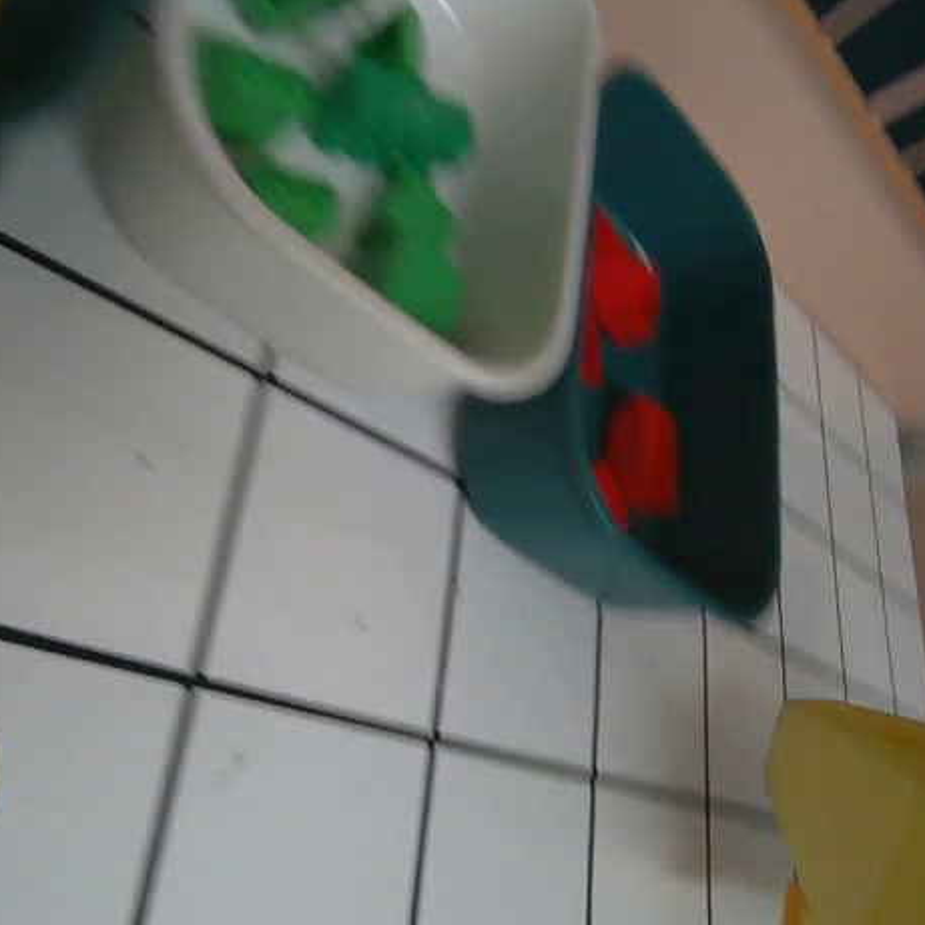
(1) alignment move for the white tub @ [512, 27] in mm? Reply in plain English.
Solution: 65 millimeters right and 85 millimeters up to line up with the white tub.
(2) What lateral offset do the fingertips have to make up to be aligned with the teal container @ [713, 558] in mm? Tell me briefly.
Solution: Probably 158 millimeters right.
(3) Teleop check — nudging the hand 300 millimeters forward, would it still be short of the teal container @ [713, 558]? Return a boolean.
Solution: false
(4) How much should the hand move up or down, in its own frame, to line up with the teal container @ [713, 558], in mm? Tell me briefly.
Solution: Go 137 millimeters down.
